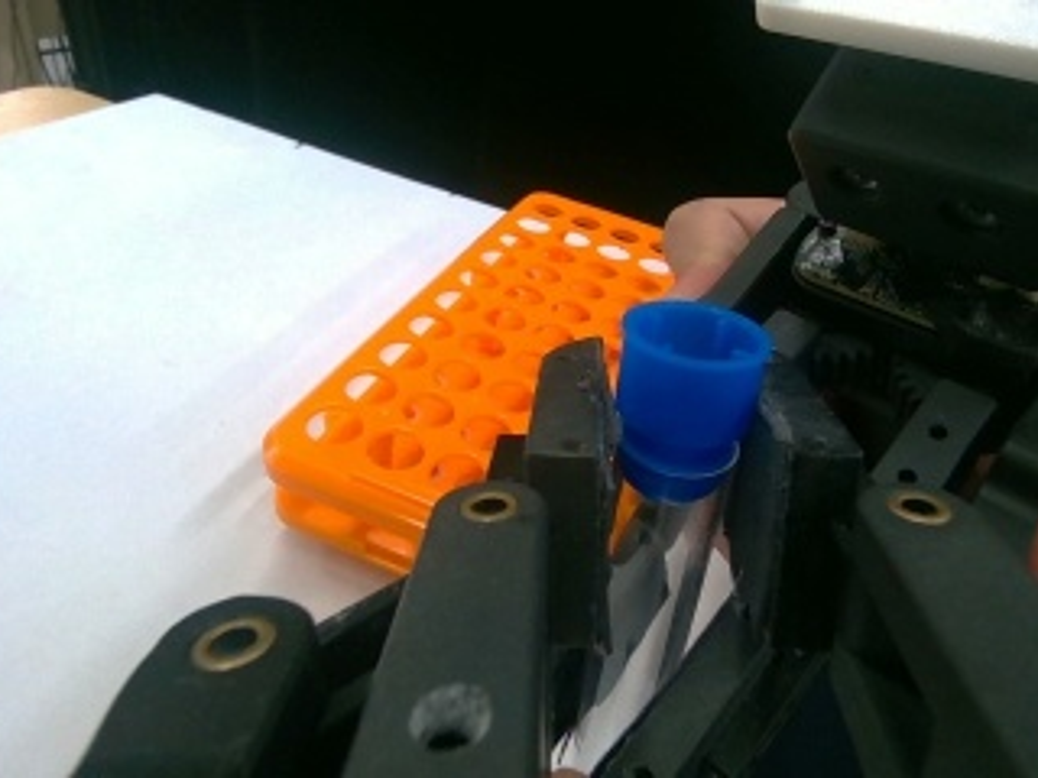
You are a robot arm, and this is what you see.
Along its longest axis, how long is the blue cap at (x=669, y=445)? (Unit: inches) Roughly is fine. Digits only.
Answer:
1
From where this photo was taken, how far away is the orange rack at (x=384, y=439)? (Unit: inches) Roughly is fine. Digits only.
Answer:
9
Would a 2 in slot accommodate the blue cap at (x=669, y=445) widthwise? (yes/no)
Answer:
yes
